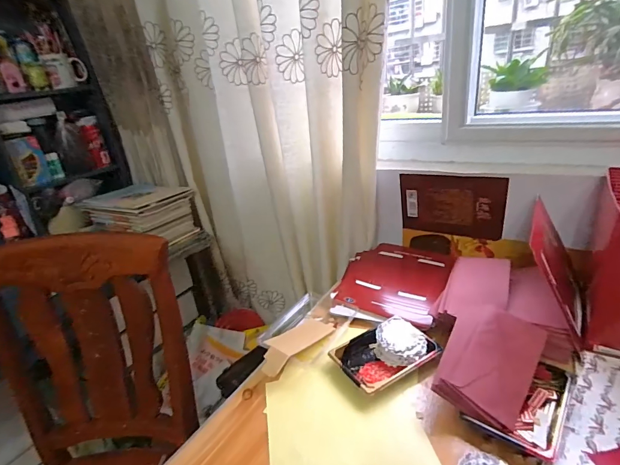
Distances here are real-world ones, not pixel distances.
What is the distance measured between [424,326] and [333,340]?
0.558 feet

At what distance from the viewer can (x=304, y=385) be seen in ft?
1.894

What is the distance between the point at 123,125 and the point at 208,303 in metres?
0.687

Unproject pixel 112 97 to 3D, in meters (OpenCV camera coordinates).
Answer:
(-0.627, -0.428, 1.126)

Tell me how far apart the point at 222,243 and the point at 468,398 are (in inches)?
40.54

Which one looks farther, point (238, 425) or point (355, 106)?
point (355, 106)

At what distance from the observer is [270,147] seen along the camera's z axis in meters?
0.962

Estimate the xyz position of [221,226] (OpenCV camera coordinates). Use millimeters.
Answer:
(-327, -23, 1309)

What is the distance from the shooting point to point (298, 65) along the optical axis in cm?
86.3

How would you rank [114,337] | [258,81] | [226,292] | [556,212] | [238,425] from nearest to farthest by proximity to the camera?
[238,425] → [556,212] → [114,337] → [258,81] → [226,292]

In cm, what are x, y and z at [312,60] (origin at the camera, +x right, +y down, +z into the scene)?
(0.5, -37.9, 78.1)

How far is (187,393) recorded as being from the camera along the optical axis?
81.9 cm

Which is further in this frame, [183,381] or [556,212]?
[183,381]

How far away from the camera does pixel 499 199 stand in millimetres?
780

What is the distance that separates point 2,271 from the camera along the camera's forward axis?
753 mm

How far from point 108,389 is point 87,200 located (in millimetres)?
640

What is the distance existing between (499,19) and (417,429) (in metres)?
1.324

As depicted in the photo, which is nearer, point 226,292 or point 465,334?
point 465,334

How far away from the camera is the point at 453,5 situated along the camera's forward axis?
0.745 meters

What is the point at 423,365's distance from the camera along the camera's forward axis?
58.7 centimetres

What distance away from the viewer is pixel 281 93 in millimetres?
882

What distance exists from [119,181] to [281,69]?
0.798 metres

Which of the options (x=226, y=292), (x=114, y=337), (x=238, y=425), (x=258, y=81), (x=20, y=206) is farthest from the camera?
(x=226, y=292)
